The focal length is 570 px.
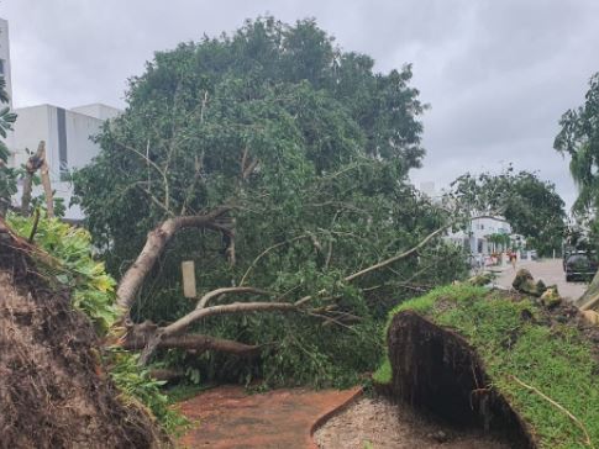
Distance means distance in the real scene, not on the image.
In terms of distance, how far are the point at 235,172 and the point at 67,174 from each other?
2.33 meters

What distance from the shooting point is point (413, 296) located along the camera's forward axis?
7.80 m

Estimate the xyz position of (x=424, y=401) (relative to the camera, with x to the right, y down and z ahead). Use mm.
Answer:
(1215, 1726, 5486)

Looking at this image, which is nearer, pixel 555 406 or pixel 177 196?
pixel 555 406

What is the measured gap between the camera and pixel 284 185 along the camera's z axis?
7.07 metres

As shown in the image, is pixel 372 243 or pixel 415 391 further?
pixel 372 243

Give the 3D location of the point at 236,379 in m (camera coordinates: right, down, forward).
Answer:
(-0.82, 2.01, 7.41)

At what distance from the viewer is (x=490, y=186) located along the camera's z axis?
7836mm

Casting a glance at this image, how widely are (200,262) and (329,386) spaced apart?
2616 millimetres

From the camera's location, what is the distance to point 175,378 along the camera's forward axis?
7.20 m

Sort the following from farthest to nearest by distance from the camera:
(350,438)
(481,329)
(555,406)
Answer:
(350,438)
(481,329)
(555,406)

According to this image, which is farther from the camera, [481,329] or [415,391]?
[415,391]

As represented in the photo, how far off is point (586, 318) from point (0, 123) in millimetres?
4890

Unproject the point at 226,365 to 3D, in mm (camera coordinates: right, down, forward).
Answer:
(-933, 1815, 7325)

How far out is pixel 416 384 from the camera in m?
5.34

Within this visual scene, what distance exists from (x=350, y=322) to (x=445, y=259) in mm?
1671

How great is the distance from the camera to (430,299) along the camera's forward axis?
4647 millimetres

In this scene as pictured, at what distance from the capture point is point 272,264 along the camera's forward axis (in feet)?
23.8

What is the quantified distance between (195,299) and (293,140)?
2.57m

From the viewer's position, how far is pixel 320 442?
504cm

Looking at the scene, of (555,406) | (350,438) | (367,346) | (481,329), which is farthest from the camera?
(367,346)

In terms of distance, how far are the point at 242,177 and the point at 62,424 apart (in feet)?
20.0

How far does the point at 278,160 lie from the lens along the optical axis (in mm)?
7265
